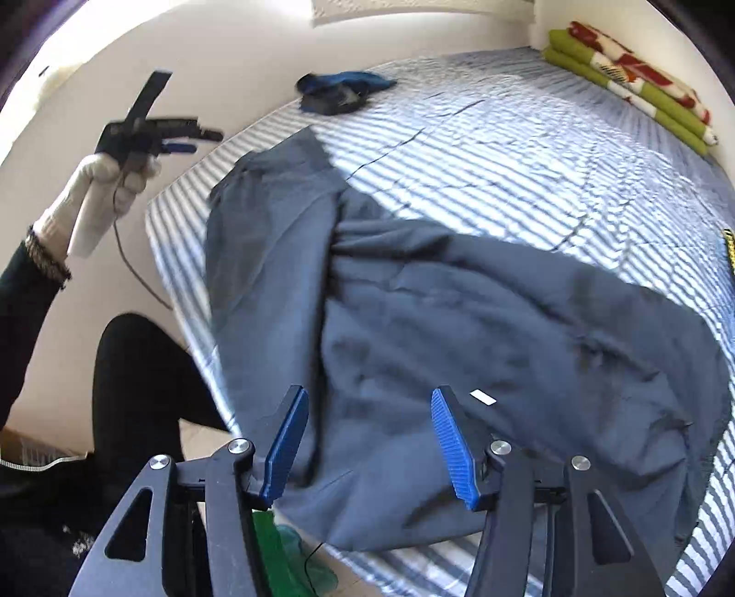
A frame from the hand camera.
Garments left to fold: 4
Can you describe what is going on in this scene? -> A large dark grey piece of clothing or cloth is spread out on a bed, with folded textiles stacked in the far corner. A person dressed in black is at the left, holding up a dark and white handheld device. The jaws of a gripper show at the bottom of the view.
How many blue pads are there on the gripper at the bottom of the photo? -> There are two blue pads.
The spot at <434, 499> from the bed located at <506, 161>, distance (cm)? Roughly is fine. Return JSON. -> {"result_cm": 39}
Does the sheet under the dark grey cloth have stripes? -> Yes, the sheet has stripes.
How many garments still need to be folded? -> There are 4 garments left to fold.
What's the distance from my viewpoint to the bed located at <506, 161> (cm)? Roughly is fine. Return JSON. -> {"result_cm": 31}
